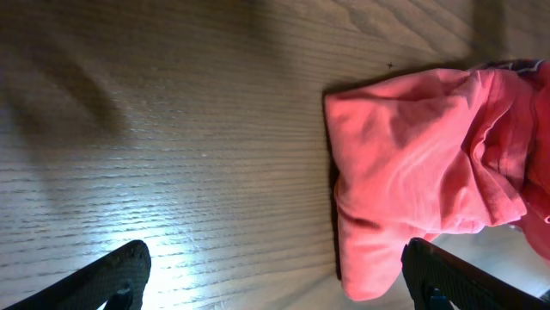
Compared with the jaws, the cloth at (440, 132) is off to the right.
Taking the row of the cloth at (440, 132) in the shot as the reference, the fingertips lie below it.
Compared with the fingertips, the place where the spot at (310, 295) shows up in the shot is lower.
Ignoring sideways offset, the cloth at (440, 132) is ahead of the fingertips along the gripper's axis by 0.120 m.
